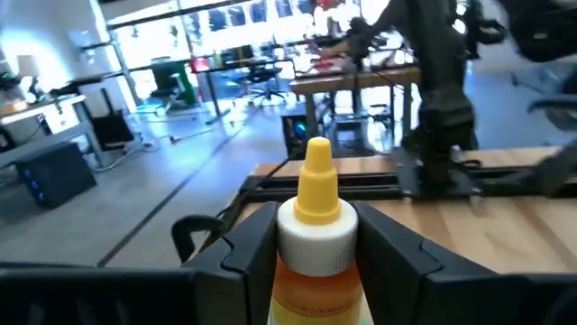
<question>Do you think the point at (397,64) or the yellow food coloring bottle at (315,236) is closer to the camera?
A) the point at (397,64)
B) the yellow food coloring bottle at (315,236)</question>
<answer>B</answer>
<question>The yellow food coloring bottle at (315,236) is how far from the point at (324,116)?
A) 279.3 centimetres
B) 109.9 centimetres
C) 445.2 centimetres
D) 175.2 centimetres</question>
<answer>A</answer>
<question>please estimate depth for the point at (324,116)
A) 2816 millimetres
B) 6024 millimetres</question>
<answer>A</answer>
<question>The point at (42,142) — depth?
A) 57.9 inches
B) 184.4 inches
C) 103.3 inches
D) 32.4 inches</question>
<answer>C</answer>
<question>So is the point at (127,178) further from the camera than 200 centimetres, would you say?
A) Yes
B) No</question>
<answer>A</answer>
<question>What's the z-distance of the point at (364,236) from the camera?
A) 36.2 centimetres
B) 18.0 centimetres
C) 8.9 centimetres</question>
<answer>C</answer>
